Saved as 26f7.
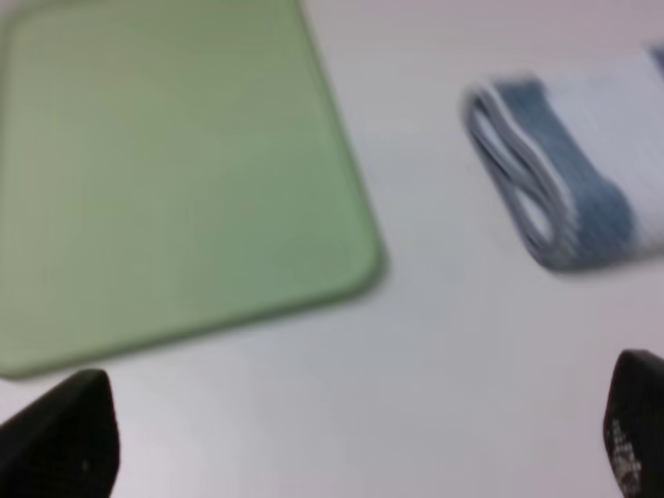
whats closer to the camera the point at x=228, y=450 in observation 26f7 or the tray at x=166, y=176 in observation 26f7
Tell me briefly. The point at x=228, y=450 in observation 26f7 is the nearer one.
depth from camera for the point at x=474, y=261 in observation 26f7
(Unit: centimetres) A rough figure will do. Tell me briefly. Depth: 41 cm.
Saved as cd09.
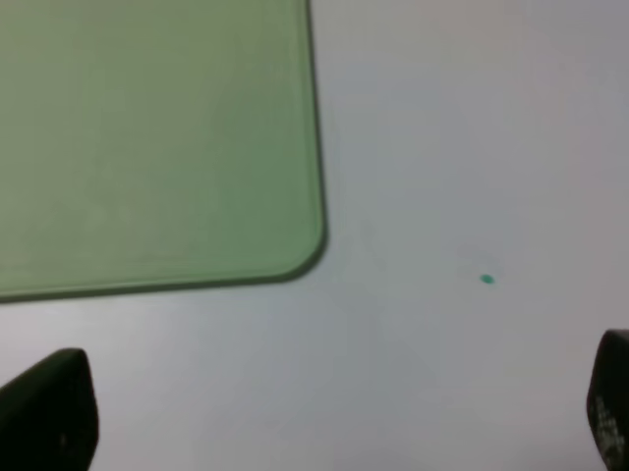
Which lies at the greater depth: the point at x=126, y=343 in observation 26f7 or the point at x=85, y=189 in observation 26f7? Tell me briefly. the point at x=85, y=189 in observation 26f7
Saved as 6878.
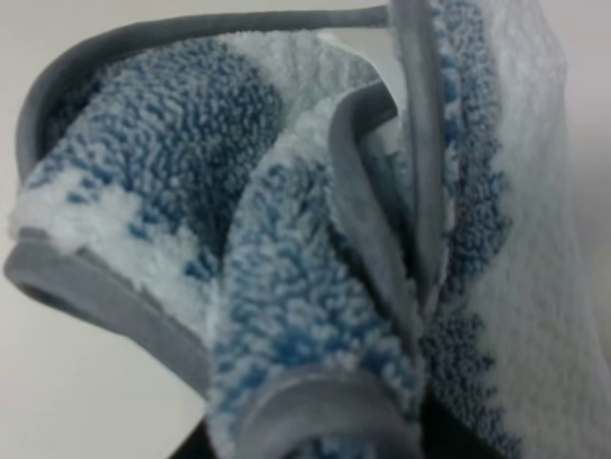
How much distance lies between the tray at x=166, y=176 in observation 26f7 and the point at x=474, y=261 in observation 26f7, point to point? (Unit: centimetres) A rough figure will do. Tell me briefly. ~22 cm
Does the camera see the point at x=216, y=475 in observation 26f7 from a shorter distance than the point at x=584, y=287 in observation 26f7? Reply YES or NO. YES
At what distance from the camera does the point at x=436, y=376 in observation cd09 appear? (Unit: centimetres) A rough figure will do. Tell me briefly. The camera is 36 cm from the point at x=436, y=376 in observation cd09.
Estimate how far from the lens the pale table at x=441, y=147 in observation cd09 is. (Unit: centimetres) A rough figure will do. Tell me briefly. About 40 cm from the camera.
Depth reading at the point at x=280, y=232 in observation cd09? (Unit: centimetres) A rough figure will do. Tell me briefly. The depth is 37 cm.
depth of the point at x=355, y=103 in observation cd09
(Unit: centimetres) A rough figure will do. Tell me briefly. That's 40 cm.
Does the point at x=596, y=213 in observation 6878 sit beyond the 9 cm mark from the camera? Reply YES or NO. YES
